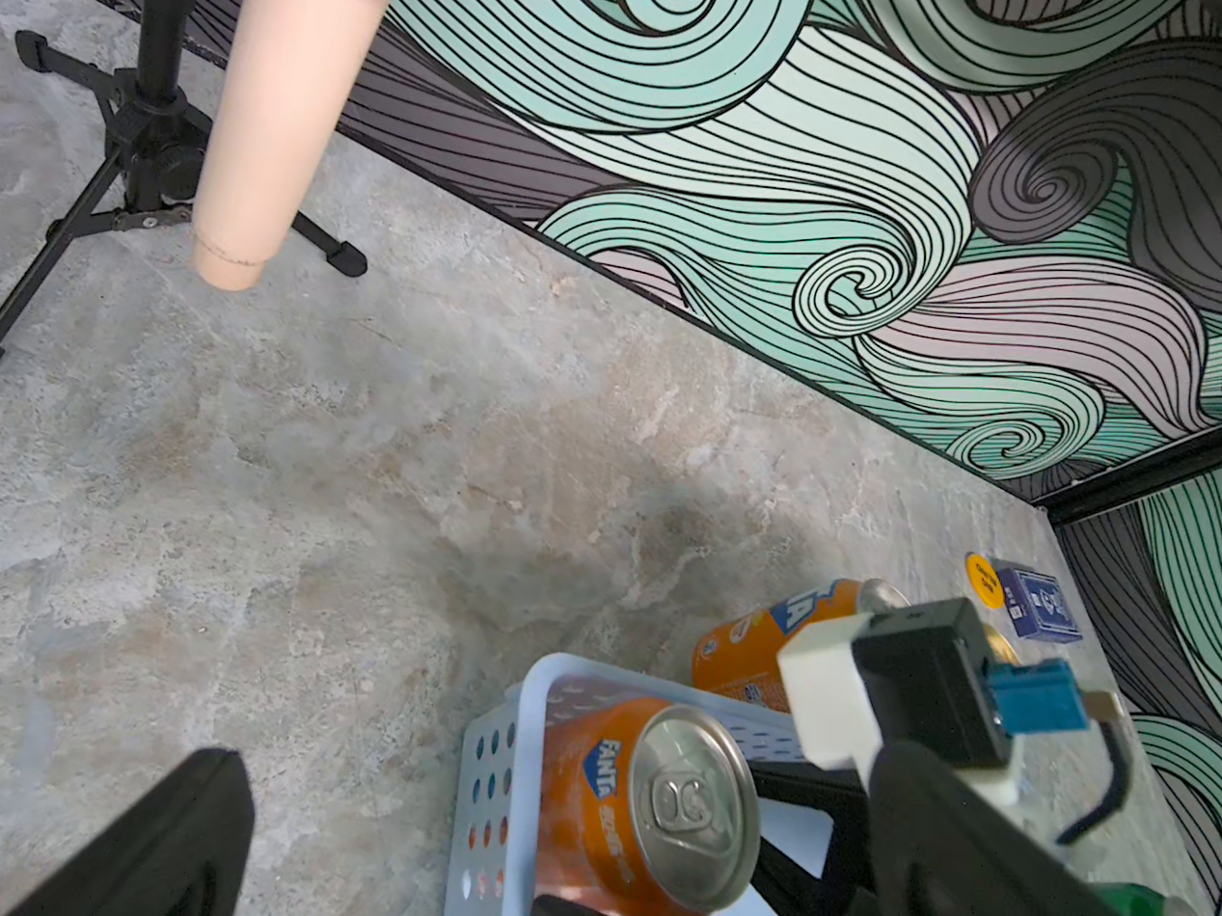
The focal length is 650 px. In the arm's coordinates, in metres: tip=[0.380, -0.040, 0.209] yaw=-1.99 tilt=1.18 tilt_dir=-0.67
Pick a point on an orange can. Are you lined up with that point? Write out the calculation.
Orange can: at (644, 813)
Spot straight below the gripper: (270, 868)
Gap right in the picture ≈ 0.085 m
Gap up in the picture ≈ 0.009 m
Picture right, in the arm's axes = (cos(yaw), sin(yaw)) = (cos(-1.99), sin(-1.99)) = (-0.407, -0.913)
Picture up, in the arm's axes = (-sin(yaw), cos(yaw)) = (0.913, -0.407)
Move = gap right × picture right + gap up × picture up = 0.085 × (-0.407, -0.913) + 0.009 × (0.913, -0.407) = (-0.026, -0.081) m
Goal = tip + move = (0.380, -0.040) + (-0.026, -0.081) = (0.354, -0.121) m
Length of the move = √((-0.026)² + (-0.081)²) = 0.085 m
Lined up (within 0.02 m)? 0.085 ≥ 0.02, so no
